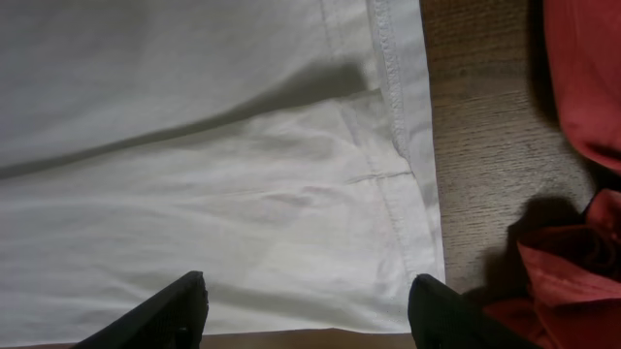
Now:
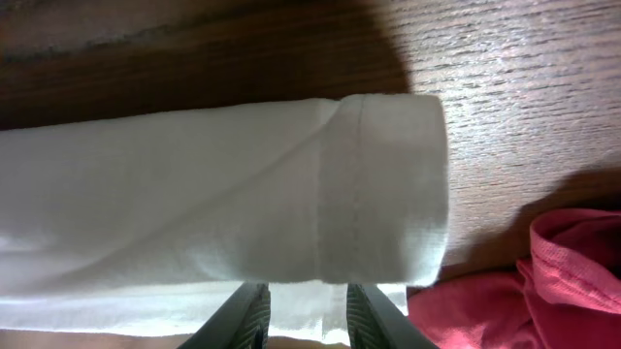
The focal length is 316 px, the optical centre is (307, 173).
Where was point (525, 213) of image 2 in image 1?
[512, 234]
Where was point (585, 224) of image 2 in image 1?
[552, 238]
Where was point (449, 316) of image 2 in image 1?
hidden
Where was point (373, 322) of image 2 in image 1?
on the gripper
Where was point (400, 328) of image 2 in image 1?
on the gripper
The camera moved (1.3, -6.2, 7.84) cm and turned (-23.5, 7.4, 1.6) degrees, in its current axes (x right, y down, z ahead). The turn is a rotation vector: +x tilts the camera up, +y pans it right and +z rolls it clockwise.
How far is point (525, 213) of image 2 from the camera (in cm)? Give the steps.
Same point in image 1: (512, 234)
Lens distortion: small
Without the rotation = (512, 234) rotated by (23.5, -7.4, -1.6) degrees = (459, 98)
Disparity in y = 98 - 213 = -115 px
Pixels from centre = 98 - 173 = -75 px
Depth = (focal length × move down - pixels from centre × move ahead) / disparity = (316 × (-6.2) - (-75) × 7.84) / (-115) = (-1959.2 - (-588)) / (-115) = -1371.2 / (-115) = 11.9 cm
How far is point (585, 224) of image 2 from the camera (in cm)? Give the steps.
Same point in image 1: (552, 238)
Lens distortion: small
Without the rotation = (552, 238) rotated by (23.5, -7.4, -1.6) degrees = (493, 101)
Disparity in y = 101 - 224 = -123 px
Pixels from centre = 101 - 173 = -72 px
Depth = (focal length × move down - pixels from centre × move ahead) / disparity = (316 × (-6.2) - (-72) × 7.84) / (-123) = (-1959.2 - (-564.48)) / (-123) = -1394.72 / (-123) = 11.3 cm
